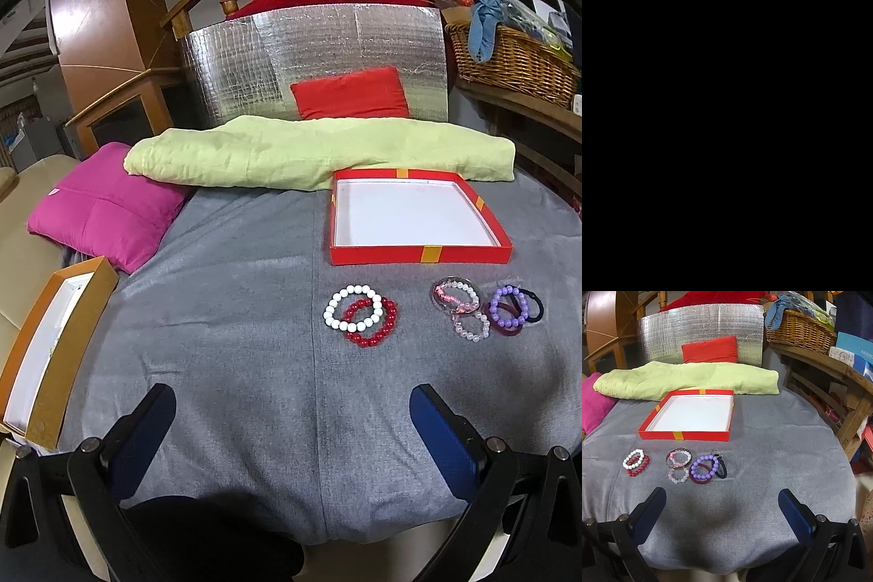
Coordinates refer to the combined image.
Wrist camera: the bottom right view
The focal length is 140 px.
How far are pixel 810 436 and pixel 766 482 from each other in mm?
230

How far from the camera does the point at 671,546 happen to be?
16.5cm

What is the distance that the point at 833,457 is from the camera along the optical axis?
0.306m

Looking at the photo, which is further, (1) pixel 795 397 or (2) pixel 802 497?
(1) pixel 795 397

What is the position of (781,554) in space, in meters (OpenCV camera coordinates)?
(0.100, 0.204, 0.162)

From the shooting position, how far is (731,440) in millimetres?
343

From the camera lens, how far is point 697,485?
0.807ft

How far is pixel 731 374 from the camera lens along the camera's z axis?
1.787 feet

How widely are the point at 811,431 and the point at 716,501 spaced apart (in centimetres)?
35.9

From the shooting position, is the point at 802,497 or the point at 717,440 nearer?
the point at 802,497

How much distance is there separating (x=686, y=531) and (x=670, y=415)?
359mm

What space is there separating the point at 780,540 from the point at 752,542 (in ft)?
0.166

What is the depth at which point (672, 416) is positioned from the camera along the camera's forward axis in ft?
1.394

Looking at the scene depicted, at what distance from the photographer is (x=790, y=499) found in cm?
8.6

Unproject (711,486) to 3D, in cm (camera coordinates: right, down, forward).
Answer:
(-3.1, 9.4, 24.5)

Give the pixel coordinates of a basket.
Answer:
[799, 333]

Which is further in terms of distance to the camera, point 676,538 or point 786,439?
point 786,439

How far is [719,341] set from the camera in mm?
831
